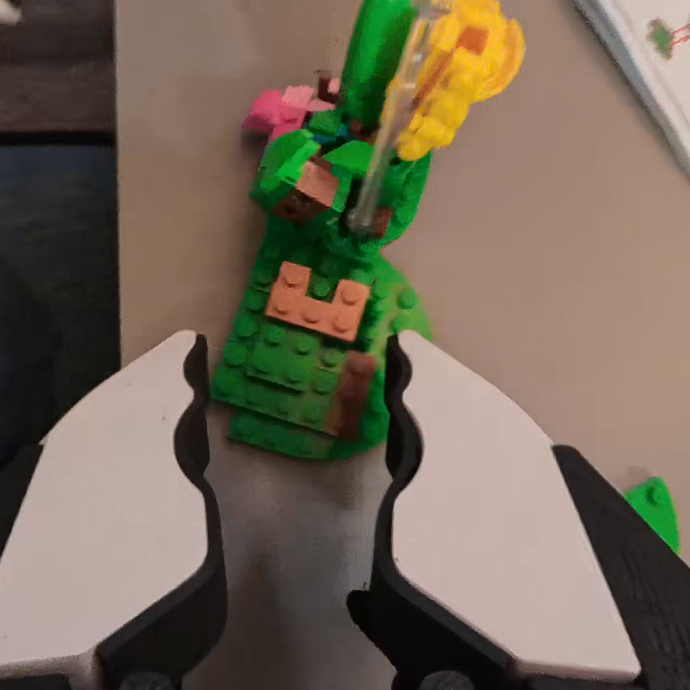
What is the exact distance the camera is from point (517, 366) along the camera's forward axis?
0.17 m

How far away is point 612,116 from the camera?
199 millimetres

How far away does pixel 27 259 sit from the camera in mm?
288

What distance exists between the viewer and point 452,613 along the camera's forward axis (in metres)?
0.07

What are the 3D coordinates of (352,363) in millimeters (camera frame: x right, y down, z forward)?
(1, 6, 155)

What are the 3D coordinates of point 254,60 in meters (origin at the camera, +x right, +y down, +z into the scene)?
(-0.030, -0.089, 0.187)

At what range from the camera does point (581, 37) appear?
20.6cm

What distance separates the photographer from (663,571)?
74mm

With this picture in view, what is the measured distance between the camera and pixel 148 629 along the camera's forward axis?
6.3 cm

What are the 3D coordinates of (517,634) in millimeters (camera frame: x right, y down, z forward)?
(19, 33, 65)

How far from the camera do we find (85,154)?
0.33m

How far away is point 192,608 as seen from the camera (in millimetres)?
67
